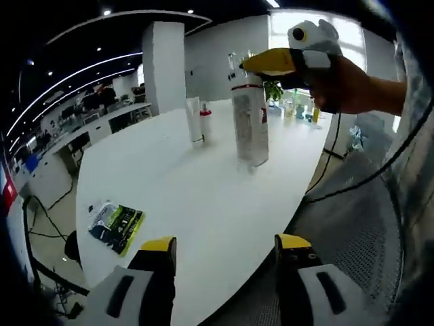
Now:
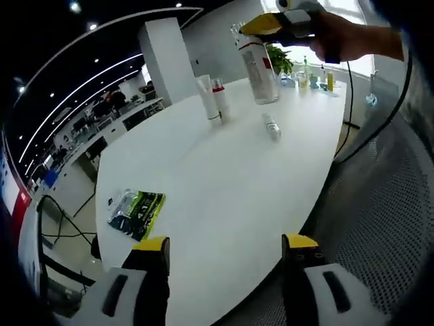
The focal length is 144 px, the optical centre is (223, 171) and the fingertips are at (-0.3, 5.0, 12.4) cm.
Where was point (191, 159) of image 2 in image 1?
[171, 180]
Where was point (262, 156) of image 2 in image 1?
[238, 186]
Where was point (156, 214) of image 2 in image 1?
[136, 230]
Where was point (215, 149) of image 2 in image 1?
[194, 173]
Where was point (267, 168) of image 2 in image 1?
[241, 199]
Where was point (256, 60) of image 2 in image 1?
[252, 111]
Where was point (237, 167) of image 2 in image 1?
[213, 194]
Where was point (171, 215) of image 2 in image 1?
[151, 233]
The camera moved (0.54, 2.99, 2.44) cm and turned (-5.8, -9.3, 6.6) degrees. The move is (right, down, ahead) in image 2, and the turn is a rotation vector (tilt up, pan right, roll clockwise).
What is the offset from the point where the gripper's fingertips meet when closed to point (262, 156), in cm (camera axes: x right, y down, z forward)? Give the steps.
Match in image 1: (238, 186)
Lens distortion: too large to triangulate
Depth ≈ 30.6 cm
Right of the camera ≈ 8.6 cm
Down from the camera ≈ -3.4 cm
Offset = (right, down, depth) − fingertips = (8.6, -3.4, 30.6) − (-0.3, 5.0, 12.4) = (8.9, -8.4, 18.2) cm
Between the fingers? no
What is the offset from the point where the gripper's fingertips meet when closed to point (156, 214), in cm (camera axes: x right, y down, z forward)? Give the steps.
Match in image 1: (136, 230)
Lens distortion: too large to triangulate
Depth ≈ 25.2 cm
Right of the camera ≈ -13.1 cm
Down from the camera ≈ 8.3 cm
Offset = (right, down, depth) − fingertips = (-13.1, 8.3, 25.2) − (-0.3, 5.0, 12.4) = (-12.8, 3.3, 12.8) cm
Between the fingers? no
